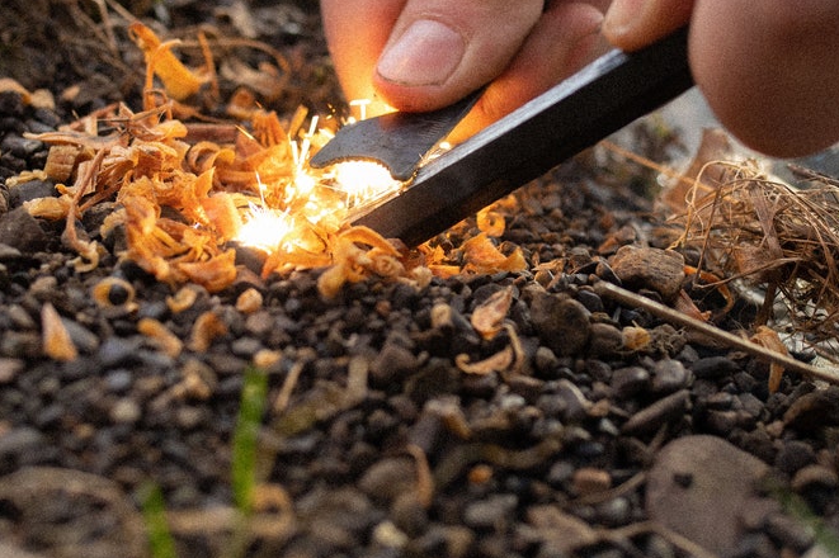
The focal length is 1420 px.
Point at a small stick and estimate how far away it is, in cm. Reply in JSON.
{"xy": [746, 345], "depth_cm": 26.3}
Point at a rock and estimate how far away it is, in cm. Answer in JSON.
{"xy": [706, 491], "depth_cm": 23.5}
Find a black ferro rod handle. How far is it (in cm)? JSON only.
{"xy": [532, 138], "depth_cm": 26.8}
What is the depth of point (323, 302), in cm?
25.5
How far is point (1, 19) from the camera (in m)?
0.332
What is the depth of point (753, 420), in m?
0.253
